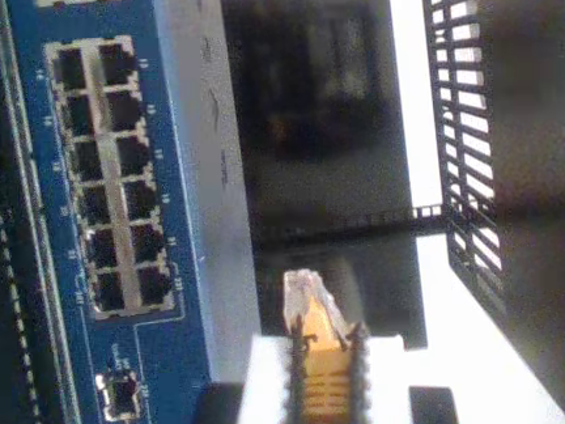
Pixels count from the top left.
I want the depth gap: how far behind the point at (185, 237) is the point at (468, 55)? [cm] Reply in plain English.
About 24.8 centimeters further away.

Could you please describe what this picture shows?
A gripper with an orange, ribbed part and a clear tip is seen beside a blue panel of network ports, with dark panels, white surfaces and a black slotted strip behind it.

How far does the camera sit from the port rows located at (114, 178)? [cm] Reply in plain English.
25.2 centimeters, roughly.

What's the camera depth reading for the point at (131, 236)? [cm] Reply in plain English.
That's 25.6 centimeters.

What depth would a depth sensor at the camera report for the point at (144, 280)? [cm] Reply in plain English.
Around 25.9 centimeters.

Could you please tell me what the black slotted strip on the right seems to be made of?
It seems to be made of plastic.

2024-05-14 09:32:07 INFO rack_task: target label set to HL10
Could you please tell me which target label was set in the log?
The target label was set to HL10.

